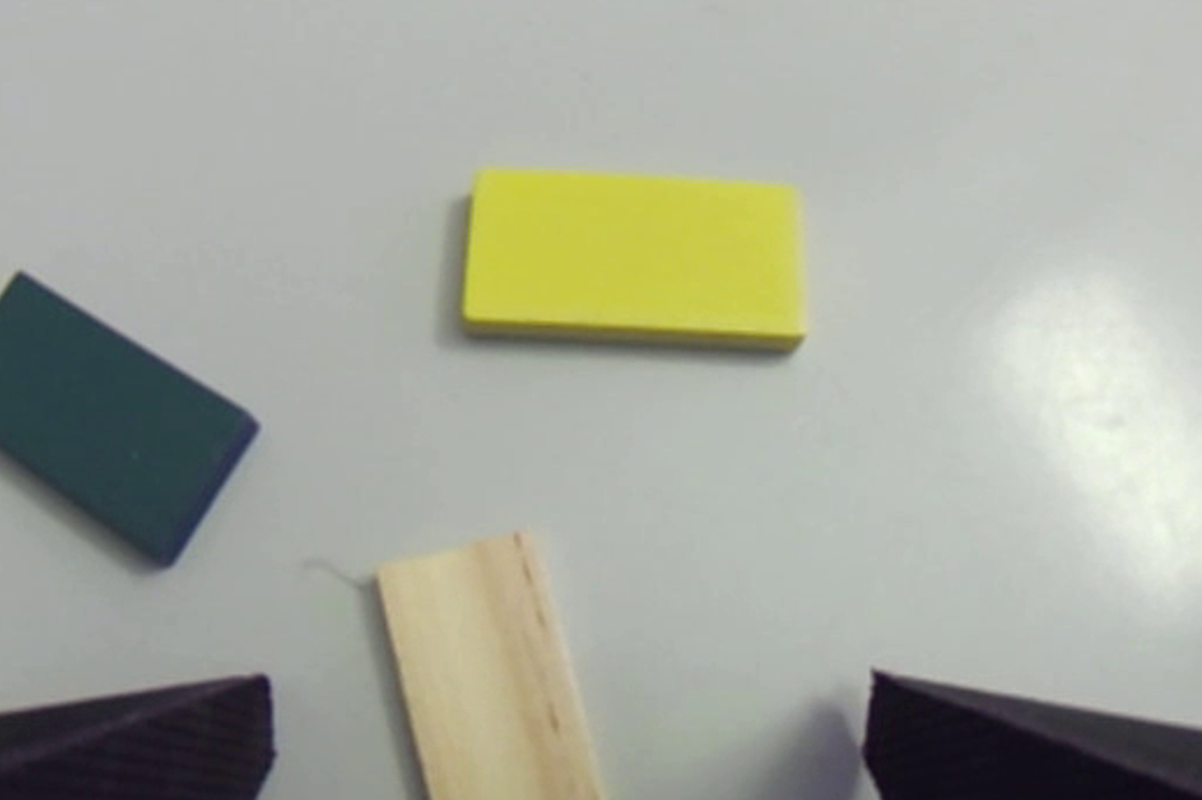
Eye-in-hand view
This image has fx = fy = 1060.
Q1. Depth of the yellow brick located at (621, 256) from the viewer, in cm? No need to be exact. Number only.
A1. 13

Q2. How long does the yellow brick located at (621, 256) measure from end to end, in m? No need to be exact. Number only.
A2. 0.04

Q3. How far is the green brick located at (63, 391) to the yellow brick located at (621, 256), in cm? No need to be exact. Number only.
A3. 7

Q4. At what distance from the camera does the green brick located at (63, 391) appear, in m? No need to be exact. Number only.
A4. 0.12

